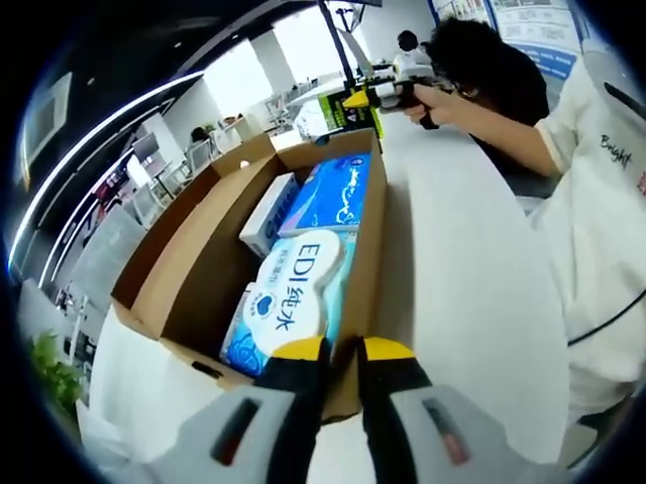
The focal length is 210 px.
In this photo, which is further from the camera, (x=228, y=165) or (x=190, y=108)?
(x=190, y=108)

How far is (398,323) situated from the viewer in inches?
6.85

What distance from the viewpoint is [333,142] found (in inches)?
10.42

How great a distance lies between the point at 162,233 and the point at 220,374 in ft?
0.88

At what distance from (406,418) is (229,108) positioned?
534.6 centimetres

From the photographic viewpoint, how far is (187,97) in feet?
10.82

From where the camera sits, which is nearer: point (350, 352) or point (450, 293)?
point (350, 352)

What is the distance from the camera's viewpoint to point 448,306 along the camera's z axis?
167mm

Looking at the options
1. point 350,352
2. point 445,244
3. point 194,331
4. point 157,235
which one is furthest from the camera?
point 157,235

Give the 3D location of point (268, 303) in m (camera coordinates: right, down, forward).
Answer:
(-0.051, 0.043, 0.149)

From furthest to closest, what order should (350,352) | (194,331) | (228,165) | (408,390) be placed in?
1. (228,165)
2. (194,331)
3. (350,352)
4. (408,390)

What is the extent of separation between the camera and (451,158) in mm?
310

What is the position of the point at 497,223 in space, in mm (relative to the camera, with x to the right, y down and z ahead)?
(191, -26, 201)

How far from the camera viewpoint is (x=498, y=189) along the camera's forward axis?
0.23 metres

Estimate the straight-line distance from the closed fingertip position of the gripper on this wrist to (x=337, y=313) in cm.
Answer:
1.4

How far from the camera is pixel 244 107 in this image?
3620mm

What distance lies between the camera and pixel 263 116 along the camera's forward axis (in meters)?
3.74

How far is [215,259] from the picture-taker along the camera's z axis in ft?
0.62

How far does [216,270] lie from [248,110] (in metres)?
4.92

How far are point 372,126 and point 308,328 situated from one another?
1.171 ft

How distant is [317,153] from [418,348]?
0.27 meters

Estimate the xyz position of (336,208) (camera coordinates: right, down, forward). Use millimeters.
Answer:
(-1, -36, 206)

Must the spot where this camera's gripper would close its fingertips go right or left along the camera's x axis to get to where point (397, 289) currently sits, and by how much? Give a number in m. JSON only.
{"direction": "right", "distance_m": 0.060}

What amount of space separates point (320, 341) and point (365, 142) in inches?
9.59

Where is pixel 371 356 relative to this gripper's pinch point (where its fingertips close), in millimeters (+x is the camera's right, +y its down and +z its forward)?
(19, 2, -34)

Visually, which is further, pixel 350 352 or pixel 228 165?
pixel 228 165

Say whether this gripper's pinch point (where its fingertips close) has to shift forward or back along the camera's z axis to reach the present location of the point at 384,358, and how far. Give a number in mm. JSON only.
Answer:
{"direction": "back", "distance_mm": 37}
